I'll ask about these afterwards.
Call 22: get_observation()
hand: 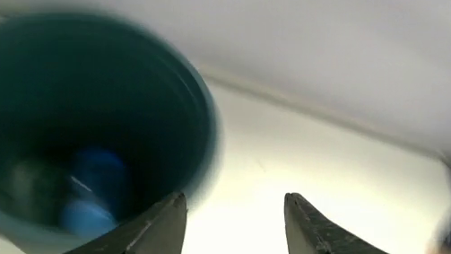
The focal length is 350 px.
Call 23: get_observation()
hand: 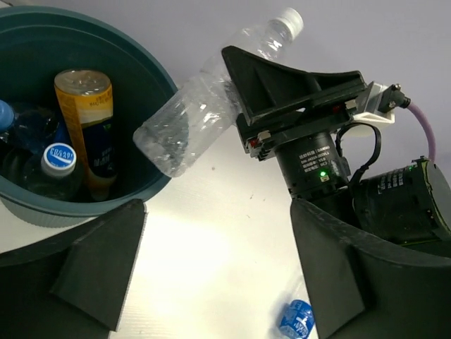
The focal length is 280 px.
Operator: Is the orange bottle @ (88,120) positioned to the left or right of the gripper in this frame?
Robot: left
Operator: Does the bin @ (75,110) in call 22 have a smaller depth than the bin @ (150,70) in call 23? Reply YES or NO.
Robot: NO
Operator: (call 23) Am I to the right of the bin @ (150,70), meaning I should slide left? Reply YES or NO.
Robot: YES
